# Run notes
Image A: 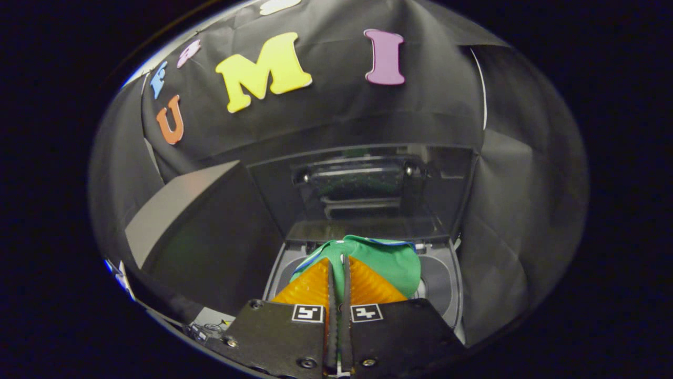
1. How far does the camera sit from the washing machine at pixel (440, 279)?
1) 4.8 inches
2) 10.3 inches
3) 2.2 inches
2
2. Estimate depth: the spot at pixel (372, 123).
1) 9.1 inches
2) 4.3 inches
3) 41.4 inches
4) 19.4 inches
4
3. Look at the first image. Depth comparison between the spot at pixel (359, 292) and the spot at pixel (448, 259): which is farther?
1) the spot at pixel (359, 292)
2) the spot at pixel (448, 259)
2
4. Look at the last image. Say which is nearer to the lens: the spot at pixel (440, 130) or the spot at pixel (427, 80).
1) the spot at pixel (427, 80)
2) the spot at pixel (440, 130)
1
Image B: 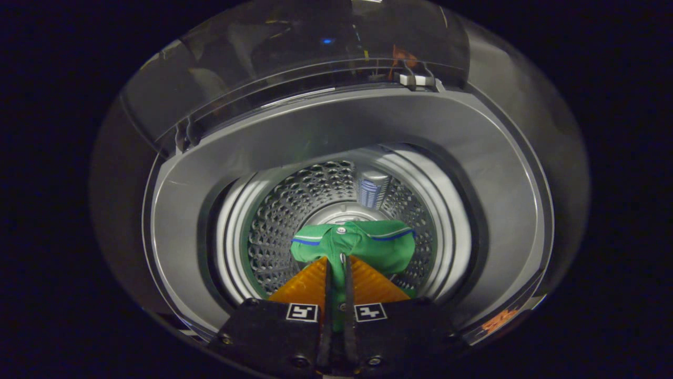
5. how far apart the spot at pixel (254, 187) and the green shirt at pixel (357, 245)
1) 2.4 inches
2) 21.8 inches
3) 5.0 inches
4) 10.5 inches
3
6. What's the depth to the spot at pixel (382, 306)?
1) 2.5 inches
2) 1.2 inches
1
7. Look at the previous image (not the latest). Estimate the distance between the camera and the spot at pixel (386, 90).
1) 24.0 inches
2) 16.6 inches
2
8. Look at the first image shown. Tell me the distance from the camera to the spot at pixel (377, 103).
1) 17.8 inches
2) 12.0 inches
1
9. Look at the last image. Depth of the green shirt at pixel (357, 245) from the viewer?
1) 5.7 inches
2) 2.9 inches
1
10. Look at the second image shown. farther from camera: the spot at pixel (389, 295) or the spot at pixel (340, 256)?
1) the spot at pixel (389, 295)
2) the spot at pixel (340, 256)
2
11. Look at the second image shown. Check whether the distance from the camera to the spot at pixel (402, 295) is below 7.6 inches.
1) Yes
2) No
1
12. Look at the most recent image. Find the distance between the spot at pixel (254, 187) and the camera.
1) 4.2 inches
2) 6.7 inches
2
